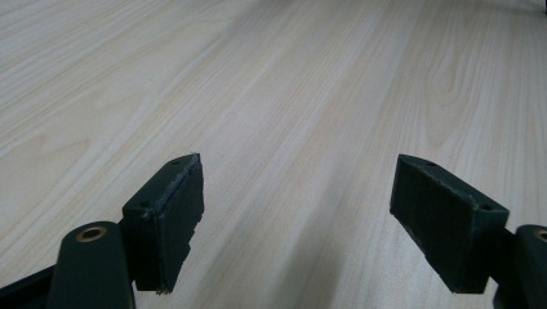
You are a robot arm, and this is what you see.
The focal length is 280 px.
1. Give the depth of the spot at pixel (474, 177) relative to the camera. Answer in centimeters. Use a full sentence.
The distance from the camera to the spot at pixel (474, 177) is 15.5 centimetres.
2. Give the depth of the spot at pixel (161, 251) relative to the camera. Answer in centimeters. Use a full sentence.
The distance from the camera to the spot at pixel (161, 251) is 6.4 centimetres.
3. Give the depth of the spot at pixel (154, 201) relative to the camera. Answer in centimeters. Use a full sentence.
The distance from the camera to the spot at pixel (154, 201) is 6.5 centimetres.
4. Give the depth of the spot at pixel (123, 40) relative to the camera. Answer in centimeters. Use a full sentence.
The distance from the camera to the spot at pixel (123, 40) is 19.3 centimetres.
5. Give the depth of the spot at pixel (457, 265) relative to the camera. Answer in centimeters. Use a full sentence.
The distance from the camera to the spot at pixel (457, 265) is 7.1 centimetres.
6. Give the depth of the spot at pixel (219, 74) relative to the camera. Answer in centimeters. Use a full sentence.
The distance from the camera to the spot at pixel (219, 74) is 18.3 centimetres.
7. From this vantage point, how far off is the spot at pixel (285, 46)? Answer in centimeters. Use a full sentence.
The distance from the camera to the spot at pixel (285, 46) comes out to 20.3 centimetres.
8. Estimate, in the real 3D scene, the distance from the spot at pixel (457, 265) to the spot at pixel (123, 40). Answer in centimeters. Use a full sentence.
The vector from the spot at pixel (457, 265) to the spot at pixel (123, 40) has a length of 22.3 centimetres.
